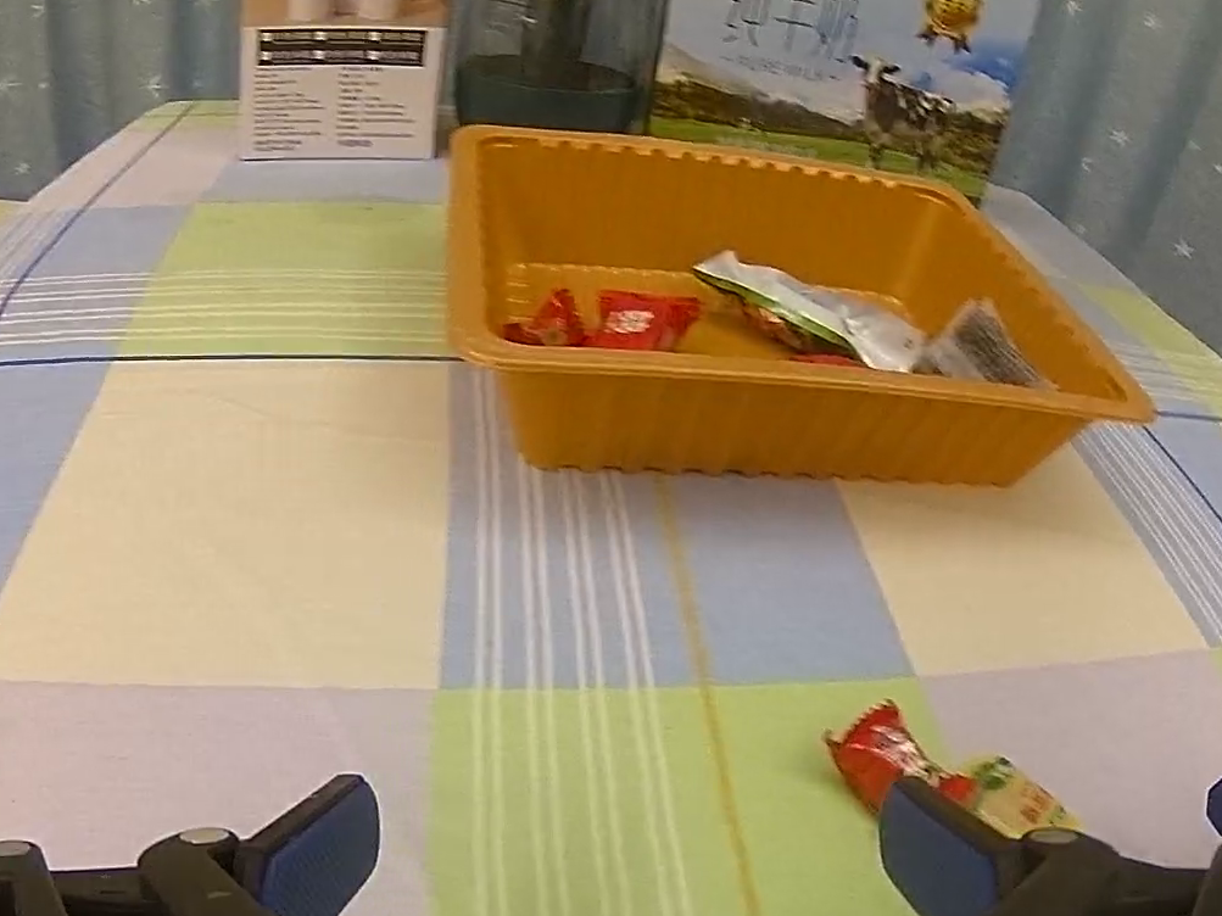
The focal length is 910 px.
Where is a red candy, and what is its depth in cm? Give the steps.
Location: (881, 750)
Endpoints: (864, 802), (919, 747)
Apparent size = sqrt((919 - 864)^2 + (802 - 747)^2) = 78 px
Actual size: about 2.1 cm
Distance from the camera = focal length * actual size / apparent size = 910 * 2.1 / 78 = 24.5 cm
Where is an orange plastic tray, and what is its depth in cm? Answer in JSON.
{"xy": [582, 211], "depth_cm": 42.4}
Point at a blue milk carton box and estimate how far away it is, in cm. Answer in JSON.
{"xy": [820, 40], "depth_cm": 53.8}
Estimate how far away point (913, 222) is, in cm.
45.2
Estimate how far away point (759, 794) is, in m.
0.24
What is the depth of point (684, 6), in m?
0.51
